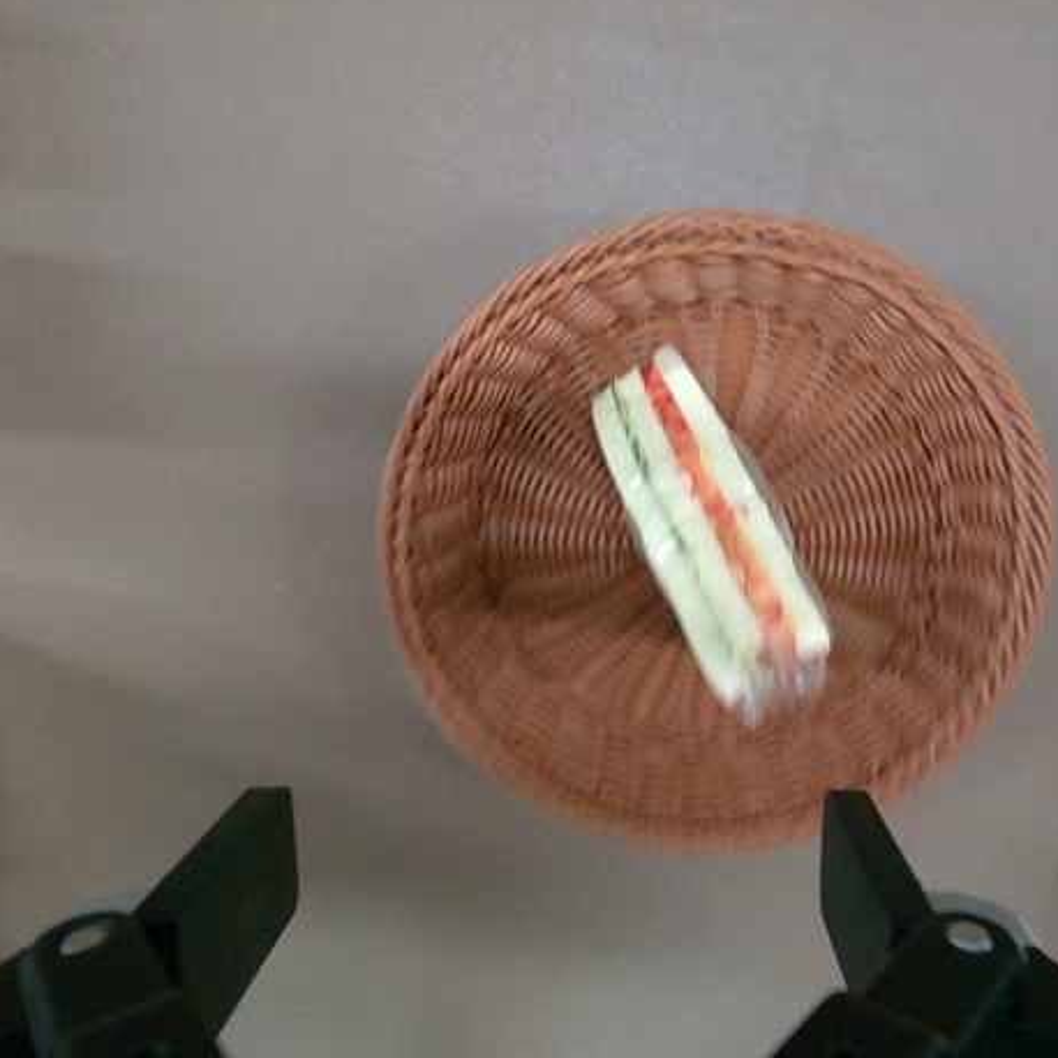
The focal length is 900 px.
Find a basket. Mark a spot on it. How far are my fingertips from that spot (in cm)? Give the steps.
Where the fingertips would meet: pixel (565, 802), depth ≈ 16.3 cm
Basket: pixel (881, 412), depth ≈ 41.6 cm
Ahead = object depth - fingertip depth = 41.6 - 16.3 = 25.3 cm
Right of the fingertips ≈ 12.8 cm
Down from the fingertips ≈ -10.0 cm
Distance = sqrt(ahead^2 + right^2 + down^2) = sqrt(25.3^2 + 12.8^2 + (-10.0)^2) = 30.1 cm
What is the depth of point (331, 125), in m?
0.399
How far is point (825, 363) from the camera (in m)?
0.408
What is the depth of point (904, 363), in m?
0.393
